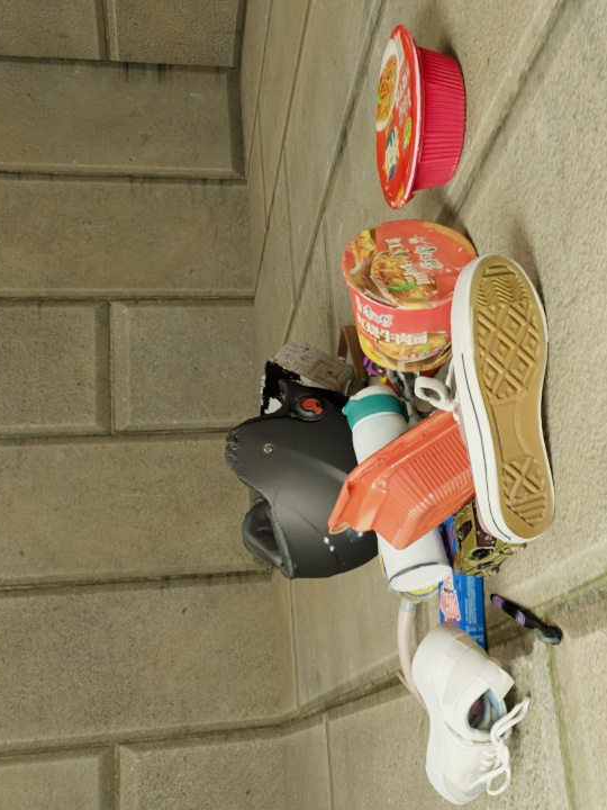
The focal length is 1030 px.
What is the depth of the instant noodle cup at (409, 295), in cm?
106.9
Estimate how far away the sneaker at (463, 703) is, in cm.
95.5
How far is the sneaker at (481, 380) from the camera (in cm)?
87.0
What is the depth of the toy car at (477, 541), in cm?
96.8
